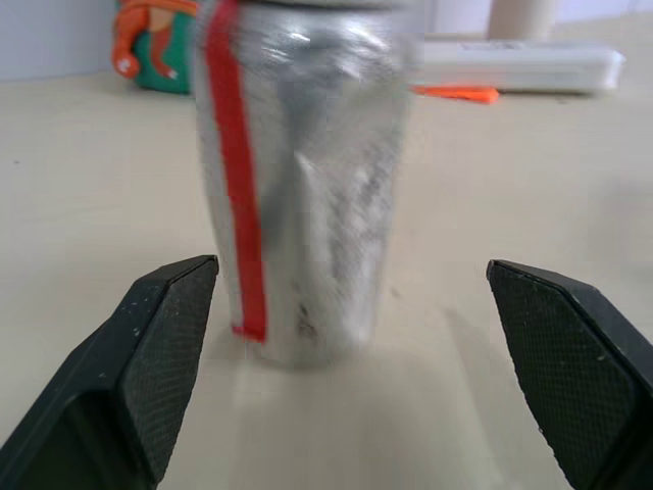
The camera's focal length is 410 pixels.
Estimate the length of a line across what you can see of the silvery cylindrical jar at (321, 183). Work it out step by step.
Physical size ≈ 4.9 cm
Endpoints: (205, 183), (392, 183)
Size in the image = 392 - 205 = 187 px
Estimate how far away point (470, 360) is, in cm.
12.3
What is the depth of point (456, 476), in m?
0.09
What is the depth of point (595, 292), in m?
0.07
